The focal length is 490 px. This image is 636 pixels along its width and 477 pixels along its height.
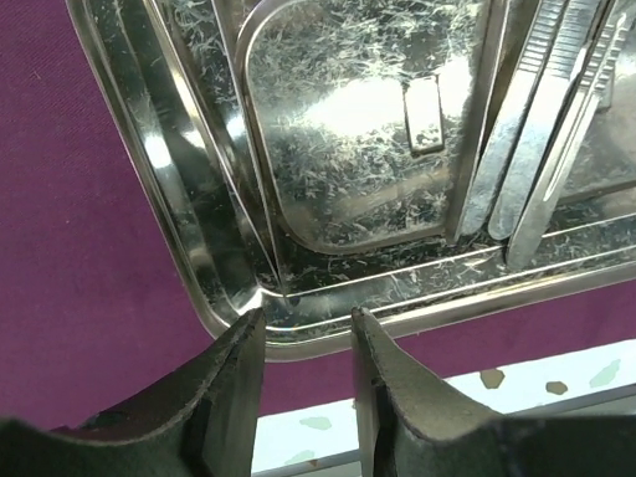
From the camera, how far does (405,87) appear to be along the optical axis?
0.153m

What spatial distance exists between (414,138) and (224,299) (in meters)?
0.091

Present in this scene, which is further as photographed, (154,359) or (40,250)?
(154,359)

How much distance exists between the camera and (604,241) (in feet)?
0.617

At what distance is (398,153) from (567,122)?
59 millimetres

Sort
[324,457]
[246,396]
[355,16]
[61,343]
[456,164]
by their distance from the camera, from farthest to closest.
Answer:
1. [324,457]
2. [61,343]
3. [456,164]
4. [355,16]
5. [246,396]

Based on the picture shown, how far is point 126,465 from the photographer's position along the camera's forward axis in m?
0.046

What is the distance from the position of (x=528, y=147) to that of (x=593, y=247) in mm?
56

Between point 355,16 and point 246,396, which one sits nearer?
point 246,396

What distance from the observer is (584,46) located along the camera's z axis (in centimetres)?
15.2

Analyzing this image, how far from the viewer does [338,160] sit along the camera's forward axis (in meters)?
0.164

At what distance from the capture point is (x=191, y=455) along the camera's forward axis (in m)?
0.065

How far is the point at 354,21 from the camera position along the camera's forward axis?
143mm

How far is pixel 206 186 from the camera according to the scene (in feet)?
0.536

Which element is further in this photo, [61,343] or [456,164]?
[61,343]

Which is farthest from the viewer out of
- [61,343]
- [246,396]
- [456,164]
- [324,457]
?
[324,457]

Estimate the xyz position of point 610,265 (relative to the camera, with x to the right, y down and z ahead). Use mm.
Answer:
(119, 11, 191)

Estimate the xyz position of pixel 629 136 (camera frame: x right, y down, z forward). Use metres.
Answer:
(0.112, -0.037, 0.169)

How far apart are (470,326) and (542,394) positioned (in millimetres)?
69

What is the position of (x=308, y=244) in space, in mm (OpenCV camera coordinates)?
(-3, 2, 179)

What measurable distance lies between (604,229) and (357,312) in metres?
0.110

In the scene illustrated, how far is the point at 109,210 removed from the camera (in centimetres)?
16.7

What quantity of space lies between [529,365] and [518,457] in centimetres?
21.8
